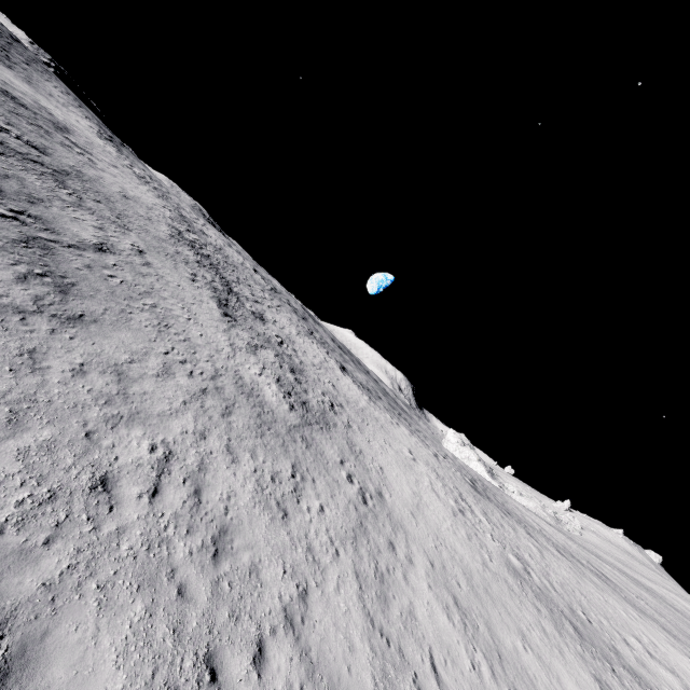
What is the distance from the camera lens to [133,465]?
833cm

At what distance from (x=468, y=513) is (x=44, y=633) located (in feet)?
75.9

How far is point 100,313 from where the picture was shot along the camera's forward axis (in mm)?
12367

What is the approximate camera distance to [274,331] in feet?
97.9

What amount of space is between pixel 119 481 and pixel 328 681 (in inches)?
248

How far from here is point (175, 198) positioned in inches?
2539

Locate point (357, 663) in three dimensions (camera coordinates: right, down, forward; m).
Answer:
(0.30, 7.60, 8.23)

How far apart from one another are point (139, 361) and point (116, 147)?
237 ft

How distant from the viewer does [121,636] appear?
18.5ft

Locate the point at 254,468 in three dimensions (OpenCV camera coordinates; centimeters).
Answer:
(-302, 413, 1155)

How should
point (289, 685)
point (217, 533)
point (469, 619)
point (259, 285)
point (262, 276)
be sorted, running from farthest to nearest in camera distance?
point (262, 276)
point (259, 285)
point (469, 619)
point (217, 533)
point (289, 685)

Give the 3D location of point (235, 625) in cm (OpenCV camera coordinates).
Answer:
(-223, 572, 702)

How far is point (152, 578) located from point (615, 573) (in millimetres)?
51245

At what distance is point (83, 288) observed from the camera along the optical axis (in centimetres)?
1282

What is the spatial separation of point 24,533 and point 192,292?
57.4 ft

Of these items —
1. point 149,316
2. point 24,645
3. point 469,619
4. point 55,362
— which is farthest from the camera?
point 149,316

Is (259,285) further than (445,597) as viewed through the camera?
Yes

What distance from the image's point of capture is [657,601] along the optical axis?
3766cm

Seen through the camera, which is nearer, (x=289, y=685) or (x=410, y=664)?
(x=289, y=685)

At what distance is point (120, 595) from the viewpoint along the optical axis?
19.9ft

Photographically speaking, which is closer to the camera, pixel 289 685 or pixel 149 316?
pixel 289 685

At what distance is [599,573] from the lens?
1246 inches

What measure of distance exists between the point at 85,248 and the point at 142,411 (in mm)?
10130
